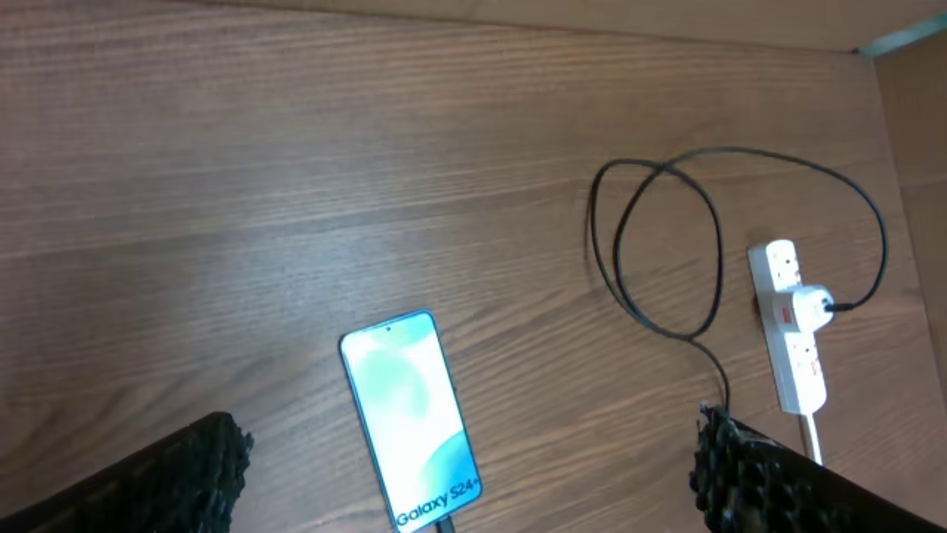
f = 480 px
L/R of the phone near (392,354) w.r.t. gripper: Left
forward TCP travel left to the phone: 23.0 centimetres
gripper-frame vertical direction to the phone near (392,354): Down
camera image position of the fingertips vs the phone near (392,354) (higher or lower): Lower
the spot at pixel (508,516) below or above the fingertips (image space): Below
